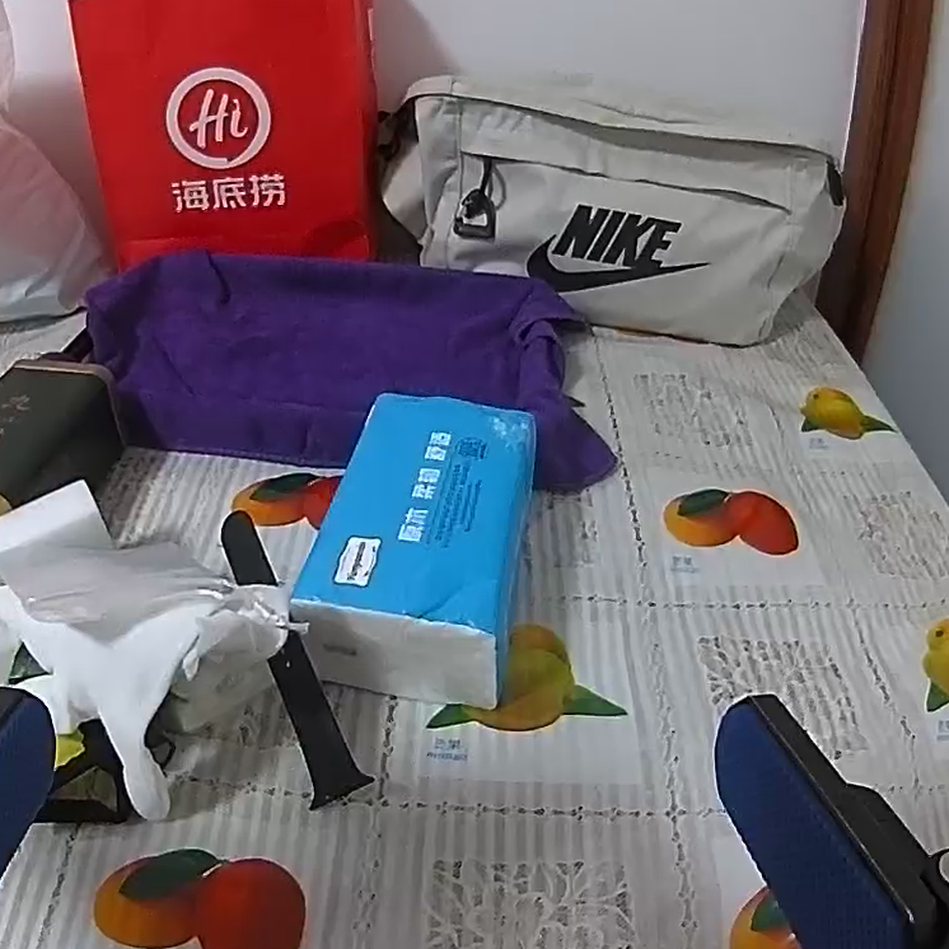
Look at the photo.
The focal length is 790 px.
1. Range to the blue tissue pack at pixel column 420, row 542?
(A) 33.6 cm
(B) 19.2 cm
(A) 33.6 cm
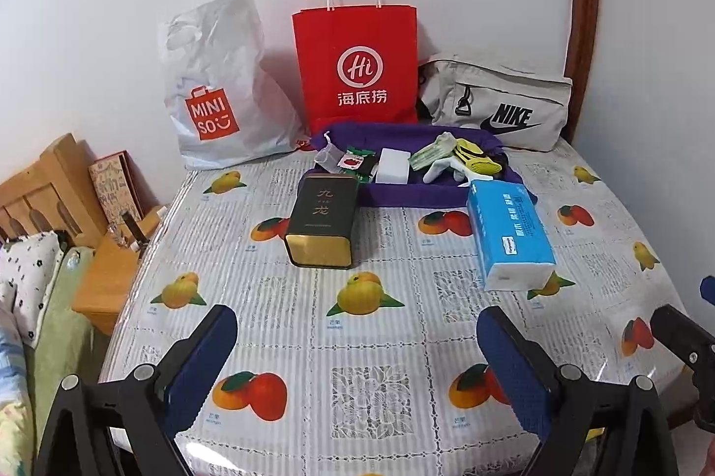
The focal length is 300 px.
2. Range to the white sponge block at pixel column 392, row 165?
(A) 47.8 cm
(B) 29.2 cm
(A) 47.8 cm
